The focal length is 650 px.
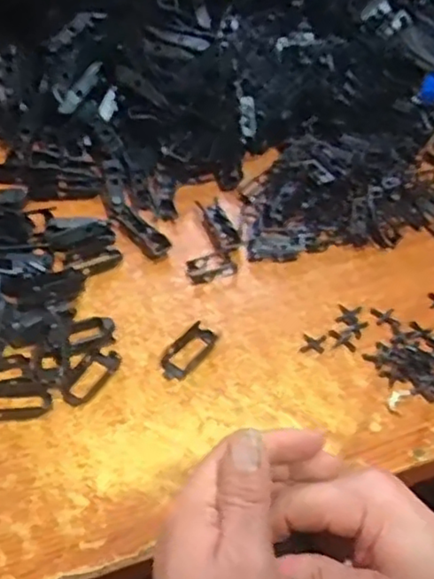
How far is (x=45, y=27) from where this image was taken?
0.661 metres

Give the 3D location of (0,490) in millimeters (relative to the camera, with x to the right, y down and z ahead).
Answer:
(-132, 123, 379)

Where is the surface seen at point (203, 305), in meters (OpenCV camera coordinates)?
(-0.011, 0.013, 0.499)

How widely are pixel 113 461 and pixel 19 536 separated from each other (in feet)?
0.236

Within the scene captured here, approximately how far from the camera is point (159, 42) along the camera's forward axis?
0.675 metres

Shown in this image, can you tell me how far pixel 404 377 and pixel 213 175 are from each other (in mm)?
262

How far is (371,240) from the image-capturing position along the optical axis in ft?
1.818

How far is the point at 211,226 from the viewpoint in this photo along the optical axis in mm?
559

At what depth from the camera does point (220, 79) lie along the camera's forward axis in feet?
2.114

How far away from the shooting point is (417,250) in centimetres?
55.6

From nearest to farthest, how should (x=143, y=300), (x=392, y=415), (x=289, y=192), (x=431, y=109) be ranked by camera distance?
(x=392, y=415) < (x=143, y=300) < (x=289, y=192) < (x=431, y=109)

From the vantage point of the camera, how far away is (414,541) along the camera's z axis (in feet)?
0.922

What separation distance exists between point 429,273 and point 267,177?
16.5 centimetres

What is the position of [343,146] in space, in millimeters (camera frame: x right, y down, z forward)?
(116, -131, 620)

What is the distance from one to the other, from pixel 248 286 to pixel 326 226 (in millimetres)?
94

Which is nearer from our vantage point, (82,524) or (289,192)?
(82,524)

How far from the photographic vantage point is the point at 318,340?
47.7 centimetres

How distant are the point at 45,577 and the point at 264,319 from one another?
0.784 ft

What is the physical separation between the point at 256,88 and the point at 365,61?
0.409 ft

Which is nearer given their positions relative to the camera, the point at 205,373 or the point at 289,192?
the point at 205,373

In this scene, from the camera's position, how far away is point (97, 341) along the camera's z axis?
46.0 centimetres

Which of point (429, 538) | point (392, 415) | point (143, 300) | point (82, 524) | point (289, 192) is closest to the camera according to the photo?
point (429, 538)
